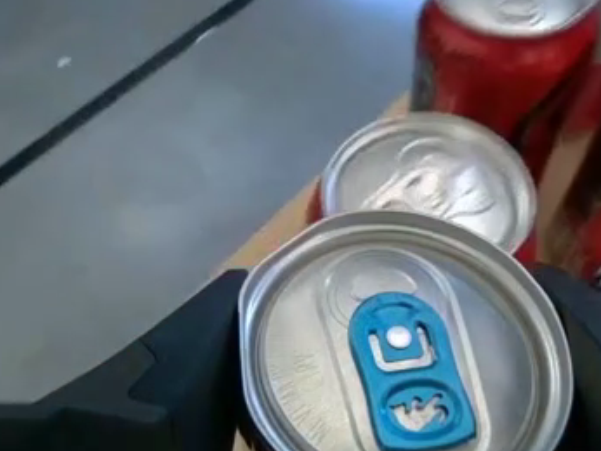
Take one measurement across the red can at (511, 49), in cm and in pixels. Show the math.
True size ≈ 5.4 cm
Endpoints: (423, 12), (568, 74)
Size in pixels = √((568 - 423)² + (74 - 12)²) = 158 px
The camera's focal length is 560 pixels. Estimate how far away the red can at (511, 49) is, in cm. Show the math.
Depth = focal length · true size / size in pixels = 560 · 5.4 / 158 = 19.1 cm
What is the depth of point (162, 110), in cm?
180.8
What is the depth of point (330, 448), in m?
0.075
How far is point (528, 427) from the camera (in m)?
0.076
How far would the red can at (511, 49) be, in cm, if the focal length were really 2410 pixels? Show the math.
Depth = focal length · true size / size in pixels = 2410 · 5.4 / 158 = 82.4 cm
